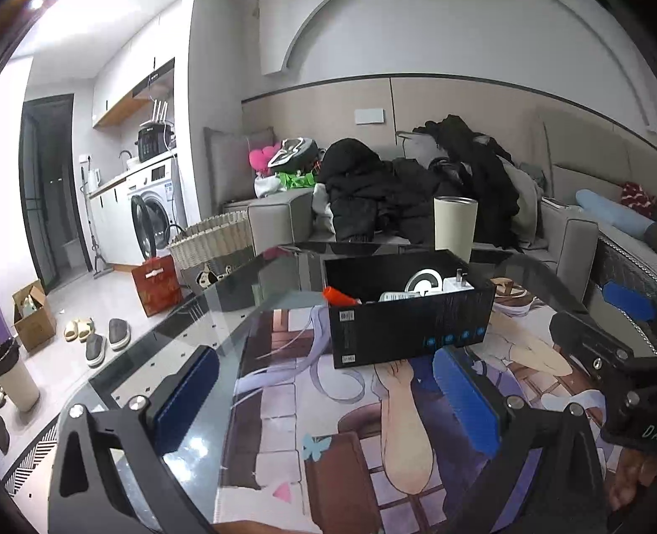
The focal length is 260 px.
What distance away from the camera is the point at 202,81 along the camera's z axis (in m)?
1.120

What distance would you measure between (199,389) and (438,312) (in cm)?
21.7

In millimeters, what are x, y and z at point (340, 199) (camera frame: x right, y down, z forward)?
(49, -284, 1059)

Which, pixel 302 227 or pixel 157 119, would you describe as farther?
pixel 157 119

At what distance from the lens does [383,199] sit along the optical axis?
998 millimetres

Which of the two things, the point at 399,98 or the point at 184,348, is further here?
the point at 399,98

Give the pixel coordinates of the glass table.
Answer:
(228, 312)

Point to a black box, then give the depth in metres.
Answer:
(412, 325), 0.235 metres

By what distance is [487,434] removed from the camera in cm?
5.5

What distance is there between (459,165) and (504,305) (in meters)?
0.750

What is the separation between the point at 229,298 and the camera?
419 millimetres

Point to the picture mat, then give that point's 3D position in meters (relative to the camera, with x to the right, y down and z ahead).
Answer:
[287, 413], at (-0.036, 0.128, 0.197)

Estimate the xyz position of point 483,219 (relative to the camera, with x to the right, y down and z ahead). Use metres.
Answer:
(0.559, -0.173, 0.796)

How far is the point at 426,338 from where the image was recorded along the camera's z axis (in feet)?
0.797

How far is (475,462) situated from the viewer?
12.6cm

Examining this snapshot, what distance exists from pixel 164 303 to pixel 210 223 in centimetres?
53.8

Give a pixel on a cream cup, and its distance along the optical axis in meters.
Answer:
(455,227), 0.412 meters

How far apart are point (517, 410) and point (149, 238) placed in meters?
1.679

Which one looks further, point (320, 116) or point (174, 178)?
point (320, 116)

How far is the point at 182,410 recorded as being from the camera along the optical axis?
67mm

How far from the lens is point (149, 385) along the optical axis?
225mm
